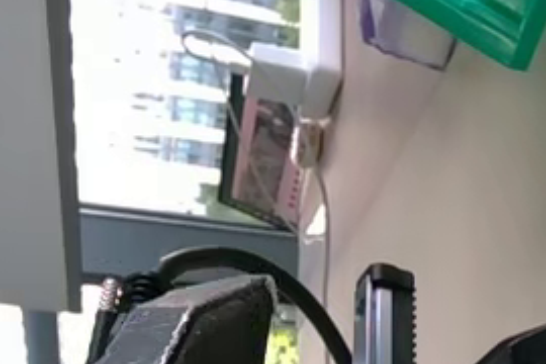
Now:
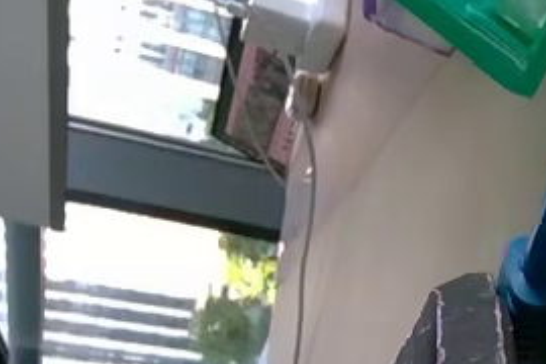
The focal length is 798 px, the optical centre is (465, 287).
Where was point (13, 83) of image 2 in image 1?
[25, 175]
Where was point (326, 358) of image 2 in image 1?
out of view
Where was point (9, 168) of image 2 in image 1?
[25, 259]
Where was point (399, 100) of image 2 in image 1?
[401, 122]
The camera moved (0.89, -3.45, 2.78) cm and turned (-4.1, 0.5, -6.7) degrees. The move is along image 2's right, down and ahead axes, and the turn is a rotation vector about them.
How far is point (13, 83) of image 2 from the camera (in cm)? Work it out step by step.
In image 1: (25, 175)
Lens distortion: too large to triangulate
Estimated depth ≈ 114.8 cm
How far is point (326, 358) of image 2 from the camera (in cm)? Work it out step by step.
In image 1: out of view, so can't triangulate
Estimated depth ≈ 53.4 cm
